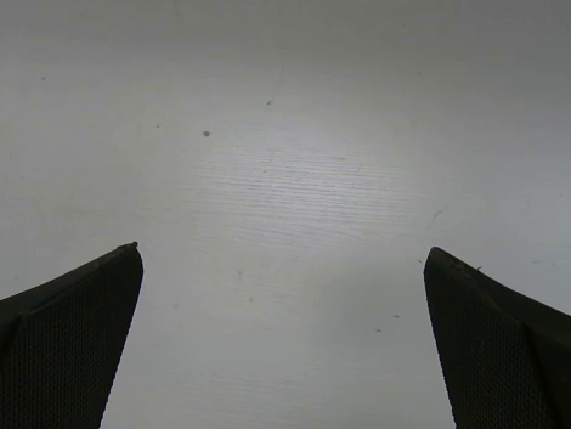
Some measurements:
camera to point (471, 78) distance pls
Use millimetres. 476 mm.
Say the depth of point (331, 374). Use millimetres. 456 mm.
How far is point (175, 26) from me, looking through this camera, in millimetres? 532 mm.
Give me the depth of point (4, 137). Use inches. 21.4 in.
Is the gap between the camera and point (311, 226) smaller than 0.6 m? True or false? True.
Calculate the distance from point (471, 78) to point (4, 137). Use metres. 0.517 m.
